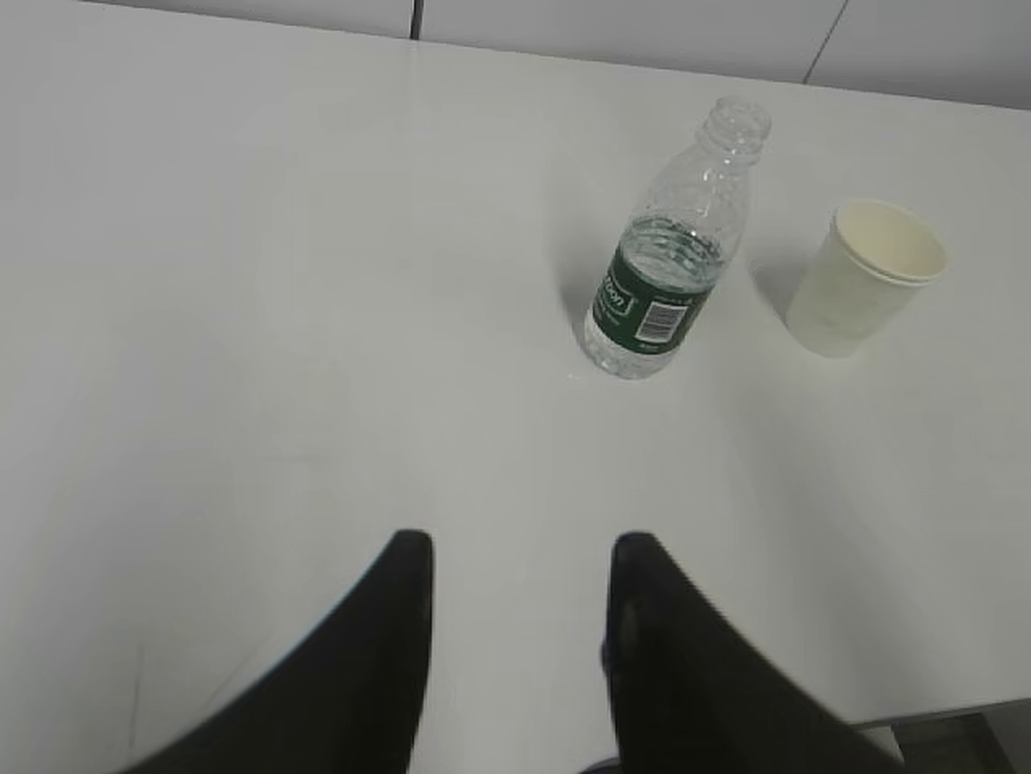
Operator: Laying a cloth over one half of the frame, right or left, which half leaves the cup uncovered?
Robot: left
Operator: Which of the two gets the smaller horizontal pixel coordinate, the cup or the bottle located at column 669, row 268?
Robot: the bottle
